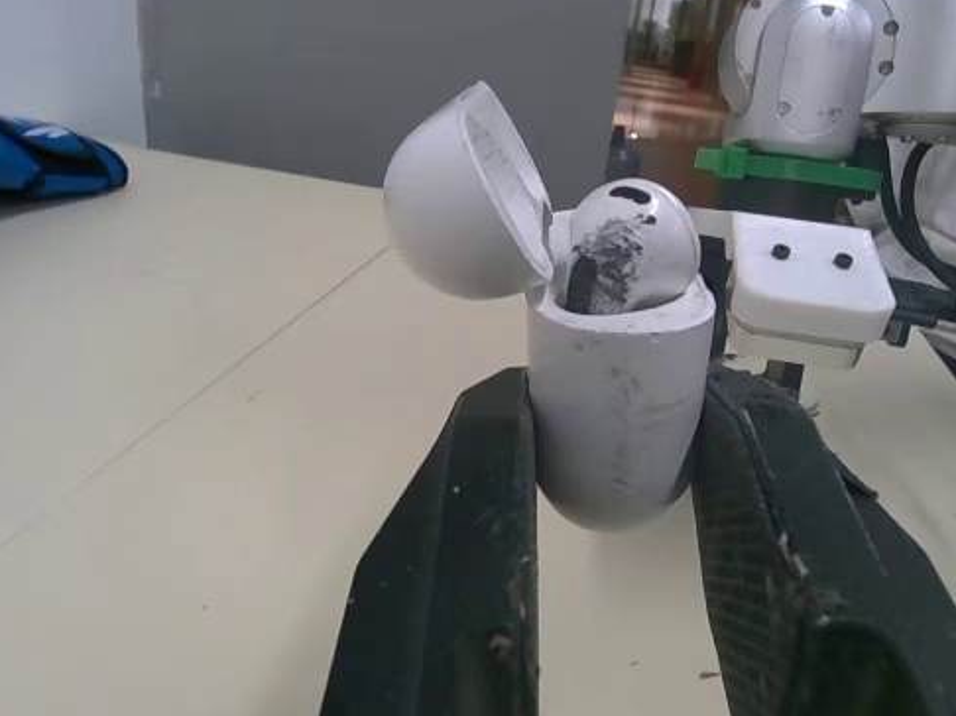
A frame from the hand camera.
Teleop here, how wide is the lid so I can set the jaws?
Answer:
0.017 m.
